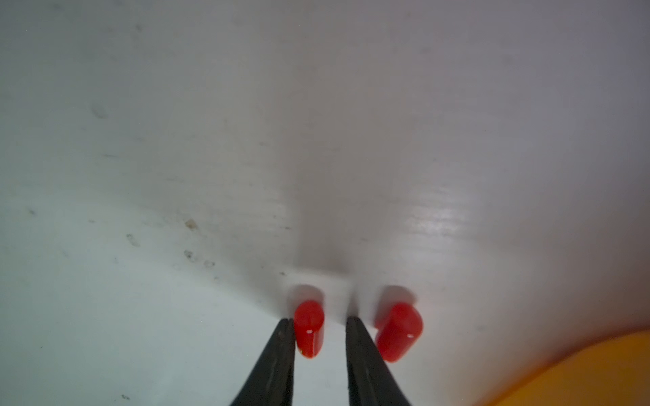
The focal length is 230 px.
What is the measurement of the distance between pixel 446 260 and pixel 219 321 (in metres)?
0.100

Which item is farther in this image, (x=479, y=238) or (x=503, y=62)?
(x=479, y=238)

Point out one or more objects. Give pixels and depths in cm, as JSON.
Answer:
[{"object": "loose sleeve", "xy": [309, 328], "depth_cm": 8.7}]

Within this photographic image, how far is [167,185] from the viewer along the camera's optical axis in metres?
0.070

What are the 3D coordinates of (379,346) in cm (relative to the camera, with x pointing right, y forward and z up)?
(2.3, 8.9, -5.4)

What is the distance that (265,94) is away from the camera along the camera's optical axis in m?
0.053

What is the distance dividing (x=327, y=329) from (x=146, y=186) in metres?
0.086

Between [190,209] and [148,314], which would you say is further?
[148,314]

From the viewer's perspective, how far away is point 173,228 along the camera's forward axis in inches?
3.11

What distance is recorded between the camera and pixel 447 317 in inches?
3.42

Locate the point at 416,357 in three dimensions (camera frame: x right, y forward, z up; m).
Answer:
(0.043, 0.103, -0.067)

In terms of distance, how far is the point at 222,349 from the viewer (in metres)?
0.120

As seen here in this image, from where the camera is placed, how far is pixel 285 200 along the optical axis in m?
0.068

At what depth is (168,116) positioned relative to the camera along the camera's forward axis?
5.9 cm

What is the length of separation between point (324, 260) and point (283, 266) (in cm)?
1.6

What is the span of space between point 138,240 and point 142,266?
1.4 centimetres

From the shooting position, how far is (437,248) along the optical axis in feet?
0.233

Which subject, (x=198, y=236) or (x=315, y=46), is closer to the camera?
(x=315, y=46)
